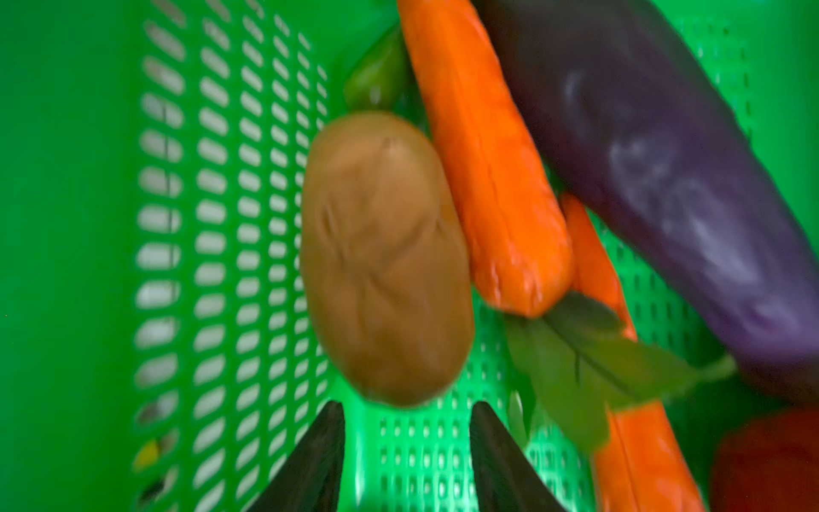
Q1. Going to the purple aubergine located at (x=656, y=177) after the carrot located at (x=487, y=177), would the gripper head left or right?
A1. right

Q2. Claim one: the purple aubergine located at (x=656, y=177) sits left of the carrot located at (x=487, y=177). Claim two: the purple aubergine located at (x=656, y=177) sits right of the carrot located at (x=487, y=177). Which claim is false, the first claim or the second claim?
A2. the first claim

